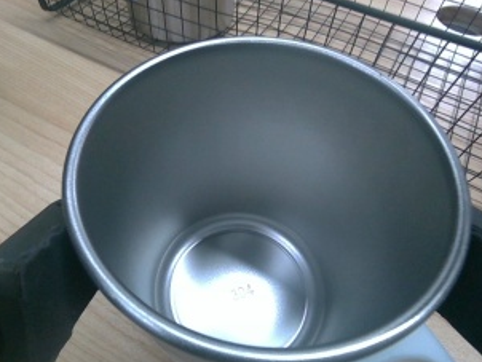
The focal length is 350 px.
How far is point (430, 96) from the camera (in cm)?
24.5
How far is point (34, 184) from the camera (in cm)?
19.5
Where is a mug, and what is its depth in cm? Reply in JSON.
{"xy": [265, 196], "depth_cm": 12.4}
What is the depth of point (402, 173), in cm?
8.6
